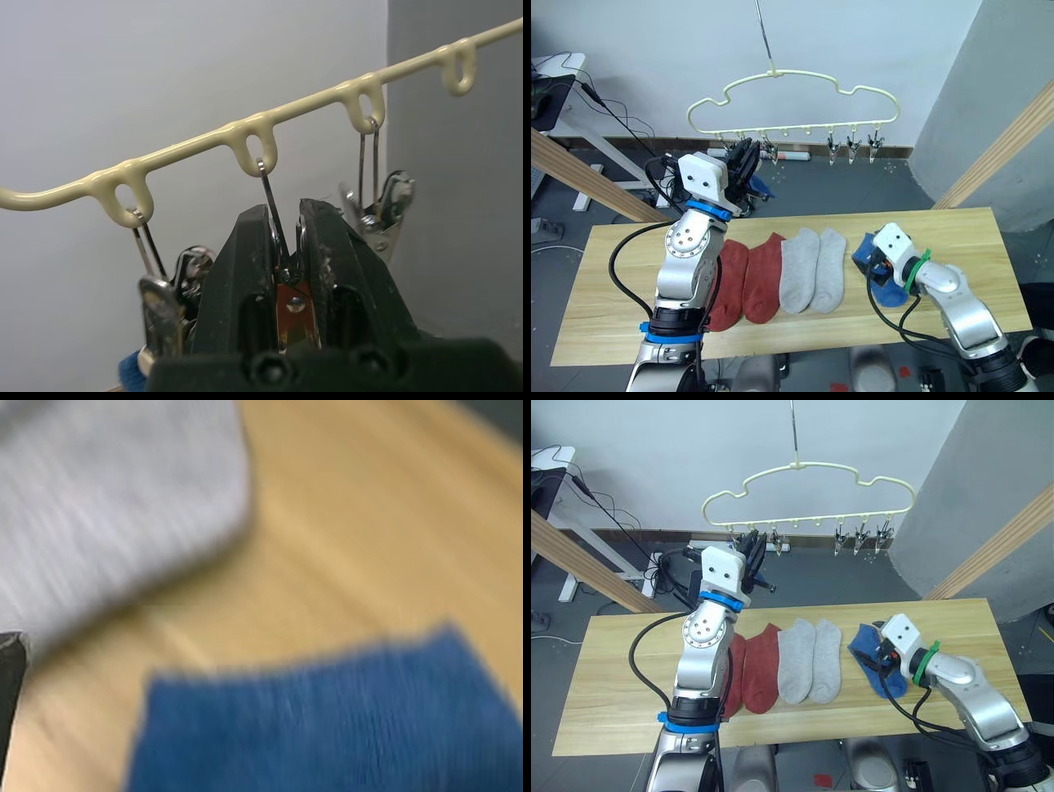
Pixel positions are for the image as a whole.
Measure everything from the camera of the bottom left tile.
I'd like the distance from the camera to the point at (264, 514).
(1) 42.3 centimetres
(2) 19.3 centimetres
2

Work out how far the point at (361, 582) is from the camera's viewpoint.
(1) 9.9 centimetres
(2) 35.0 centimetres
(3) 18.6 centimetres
3

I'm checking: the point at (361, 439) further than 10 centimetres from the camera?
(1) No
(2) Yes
2

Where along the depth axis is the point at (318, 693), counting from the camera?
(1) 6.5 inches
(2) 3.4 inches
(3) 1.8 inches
1

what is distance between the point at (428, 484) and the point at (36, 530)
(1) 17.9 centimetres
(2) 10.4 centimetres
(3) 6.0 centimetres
2

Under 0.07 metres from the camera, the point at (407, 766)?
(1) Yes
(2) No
2

